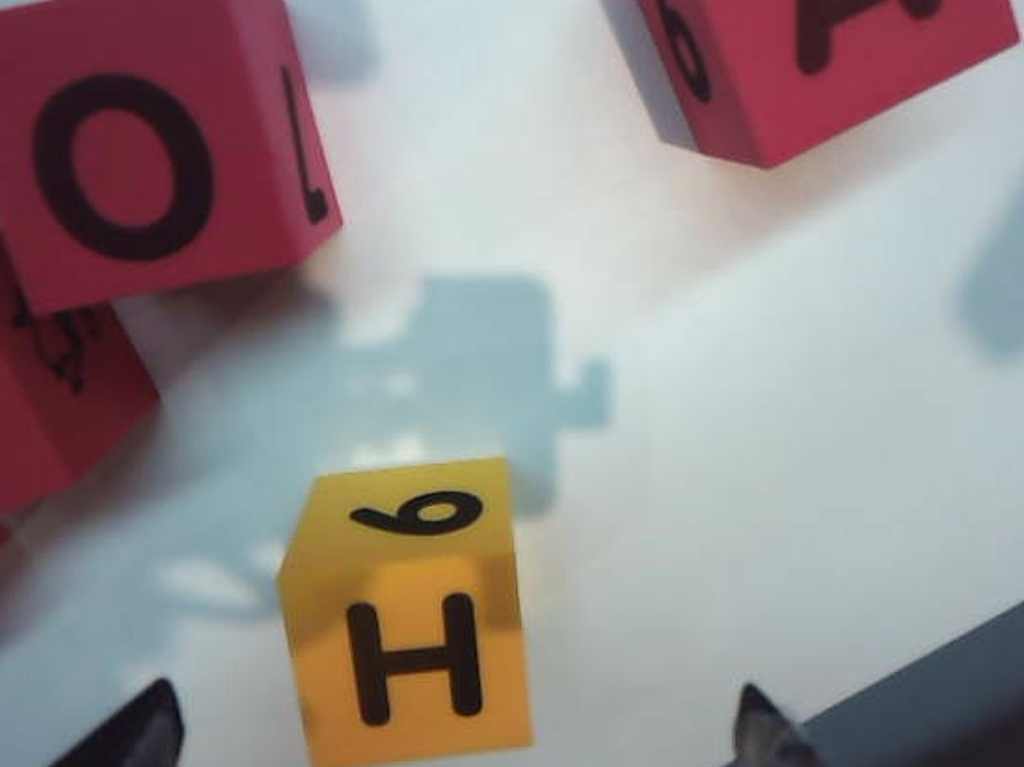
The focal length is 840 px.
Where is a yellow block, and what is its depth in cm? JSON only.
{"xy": [399, 568], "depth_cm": 17.4}
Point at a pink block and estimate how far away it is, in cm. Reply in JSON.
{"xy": [30, 397], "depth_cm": 15.9}
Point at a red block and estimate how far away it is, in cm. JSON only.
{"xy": [134, 114], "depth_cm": 14.3}
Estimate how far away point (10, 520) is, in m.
0.216
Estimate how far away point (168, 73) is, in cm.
14.2
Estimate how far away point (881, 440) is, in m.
0.228
